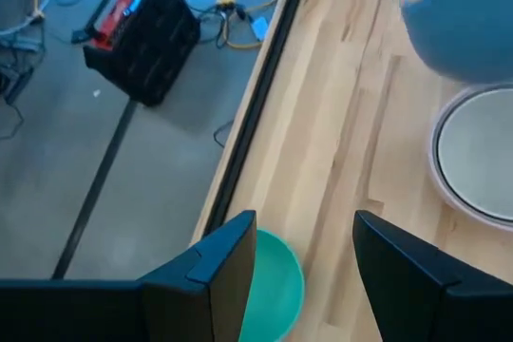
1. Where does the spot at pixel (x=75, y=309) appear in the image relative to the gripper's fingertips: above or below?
below
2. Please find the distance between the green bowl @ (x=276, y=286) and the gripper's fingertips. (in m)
~0.370 meters
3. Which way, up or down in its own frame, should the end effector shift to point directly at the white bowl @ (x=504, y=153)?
down
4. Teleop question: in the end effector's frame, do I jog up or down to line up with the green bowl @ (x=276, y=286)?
down
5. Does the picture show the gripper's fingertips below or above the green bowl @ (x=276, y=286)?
above
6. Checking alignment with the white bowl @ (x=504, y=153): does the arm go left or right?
right
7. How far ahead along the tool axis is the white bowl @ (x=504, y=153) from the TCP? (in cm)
~27.3 centimeters
